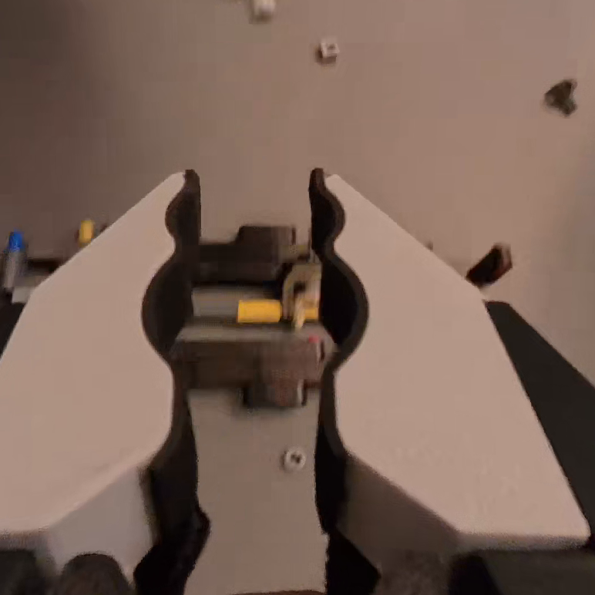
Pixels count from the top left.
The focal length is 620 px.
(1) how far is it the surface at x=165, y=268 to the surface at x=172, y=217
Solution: Approx. 17 millimeters
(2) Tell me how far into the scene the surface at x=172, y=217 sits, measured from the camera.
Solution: Approx. 112 millimeters
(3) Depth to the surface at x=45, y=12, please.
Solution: Approx. 267 millimeters
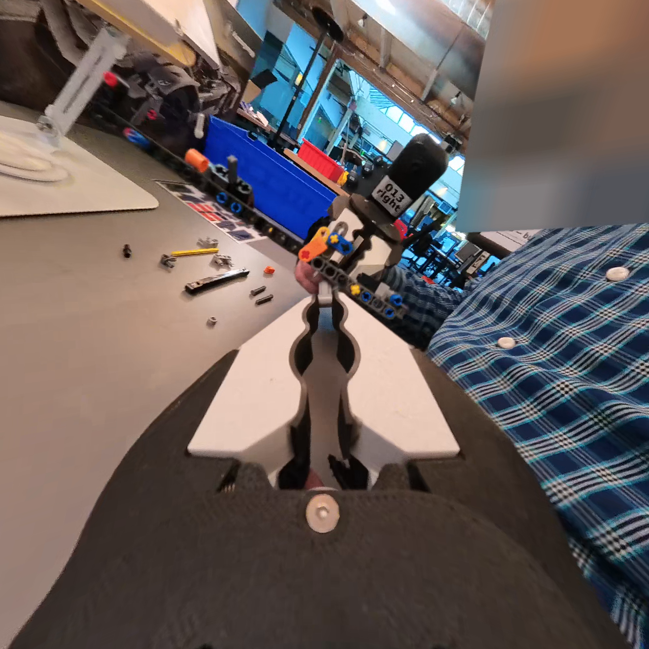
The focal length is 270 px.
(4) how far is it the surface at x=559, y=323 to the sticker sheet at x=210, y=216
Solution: Approx. 451 millimeters
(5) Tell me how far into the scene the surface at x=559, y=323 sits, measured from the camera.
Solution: Approx. 200 millimeters
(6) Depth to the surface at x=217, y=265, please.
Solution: Approx. 328 millimeters
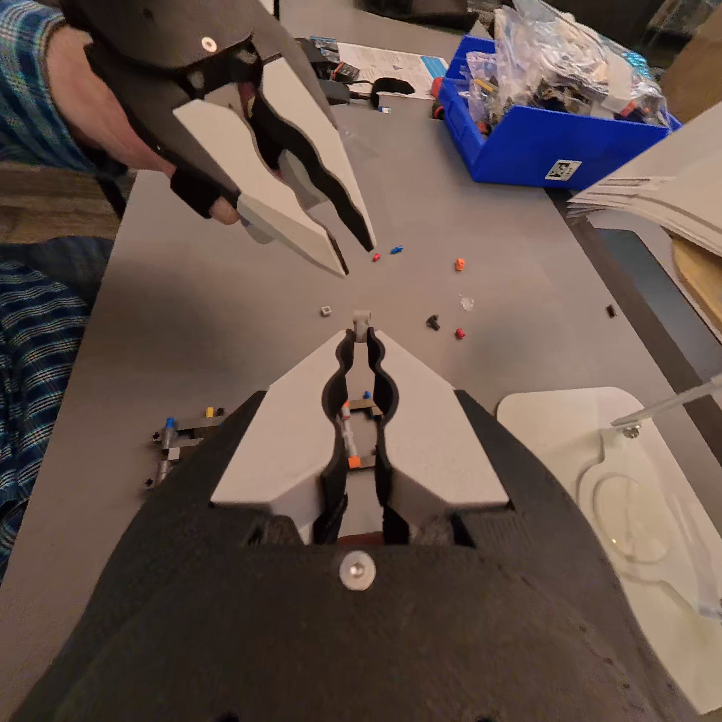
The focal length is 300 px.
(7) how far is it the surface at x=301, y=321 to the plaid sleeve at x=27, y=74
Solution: Approx. 213 millimeters
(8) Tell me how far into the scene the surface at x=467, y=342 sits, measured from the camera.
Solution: Approx. 317 millimeters
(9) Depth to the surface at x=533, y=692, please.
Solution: Approx. 38 millimeters
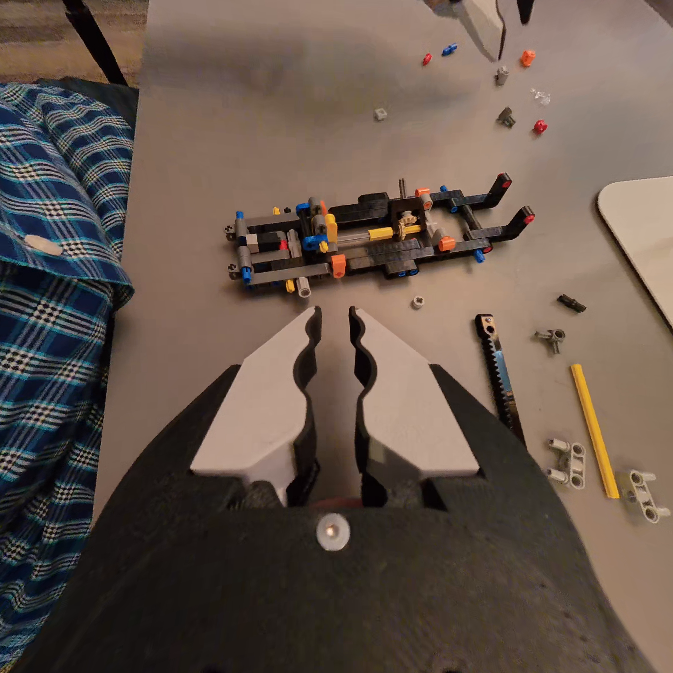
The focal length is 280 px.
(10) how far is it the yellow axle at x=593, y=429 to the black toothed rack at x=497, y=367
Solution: Approx. 61 millimeters
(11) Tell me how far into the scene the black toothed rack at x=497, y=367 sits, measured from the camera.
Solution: Approx. 165 millimeters
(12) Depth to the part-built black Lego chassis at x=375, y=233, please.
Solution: Approx. 192 millimeters
